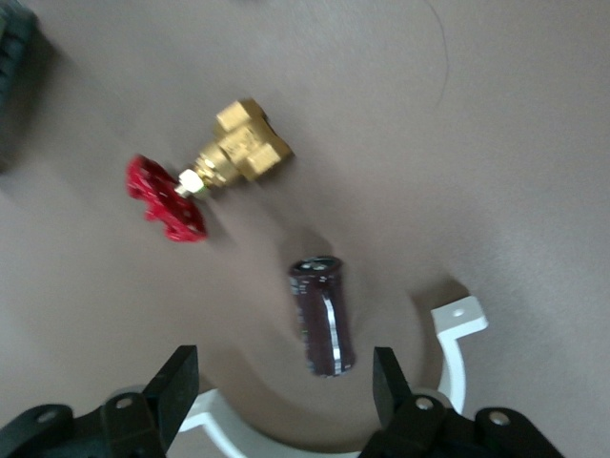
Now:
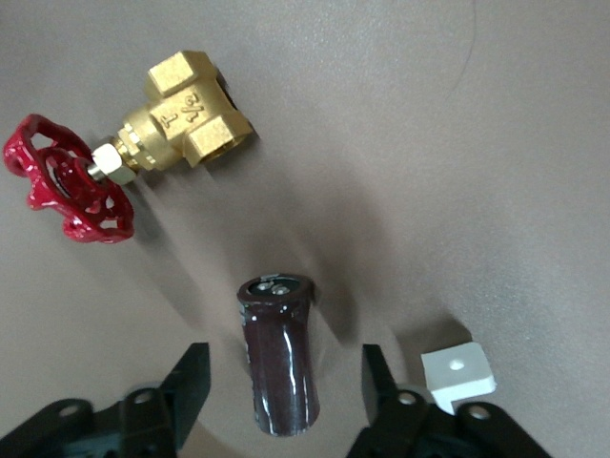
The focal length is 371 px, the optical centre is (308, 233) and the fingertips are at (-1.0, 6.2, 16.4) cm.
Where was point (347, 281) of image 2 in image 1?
[368, 258]
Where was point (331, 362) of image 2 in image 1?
[361, 321]
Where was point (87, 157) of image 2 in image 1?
[171, 181]
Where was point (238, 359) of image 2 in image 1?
[290, 321]
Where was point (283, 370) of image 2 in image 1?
[327, 326]
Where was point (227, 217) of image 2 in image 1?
[273, 216]
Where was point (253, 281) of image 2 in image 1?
[298, 262]
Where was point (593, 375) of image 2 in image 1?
[567, 315]
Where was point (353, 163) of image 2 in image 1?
[366, 167]
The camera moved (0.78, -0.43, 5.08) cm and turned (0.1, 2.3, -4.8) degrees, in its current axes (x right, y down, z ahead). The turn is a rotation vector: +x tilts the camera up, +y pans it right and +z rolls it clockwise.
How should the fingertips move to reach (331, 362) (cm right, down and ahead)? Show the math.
Same point in image 1: (361, 321)
Lens distortion: small
With the camera's turn undone = (361, 321) rotated by (-0.1, -2.3, 4.8) degrees = (338, 325)
Parallax in y = 325 - 362 = -37 px
Pixels from centre = 325 - 233 = 92 px
Depth = (focal length * move down - pixels from centre * move ahead) / parallax = (371 * (-0.43) - 92 * 5.08) / (-37) = (-159.53 - 467.36) / (-37) = -626.89 / (-37) = 16.9 cm
Right of the camera = (x - centre x) * depth / focal length = (331 - 308) * 16.9 / 371 = 1.0 cm
Down from the camera = (y - centre y) * depth / focal length = (362 - 233) * 16.9 / 371 = 5.9 cm
Offset = (right, down, depth) - fingertips = (1.0, 5.9, 16.9) - (-1.0, 6.2, 16.4) = (2.0, -0.3, 0.5) cm
Between the fingers? maybe
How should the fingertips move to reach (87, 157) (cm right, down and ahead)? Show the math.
Same point in image 1: (171, 181)
Lens distortion: small
With the camera's turn undone = (171, 181) rotated by (-0.1, -2.3, 4.8) degrees = (159, 169)
Parallax in x = 159 - 87 = 72 px
Pixels from centre = 159 - 308 = -149 px
Depth = (focal length * move right - pixels from centre * move ahead) / parallax = (371 * 0.78 - (-149) * 5.08) / 72 = (289.38 - (-756.92)) / 72 = 1046.3 / 72 = 14.5 cm
Right of the camera = (x - centre x) * depth / focal length = (87 - 308) * 14.5 / 371 = -8.6 cm
Down from the camera = (y - centre y) * depth / focal length = (157 - 233) * 14.5 / 371 = -3.0 cm
Offset = (right, down, depth) - fingertips = (-8.6, -3.0, 14.5) - (-1.0, 6.2, 16.4) = (-7.6, -9.2, -1.9) cm
Between the fingers? no
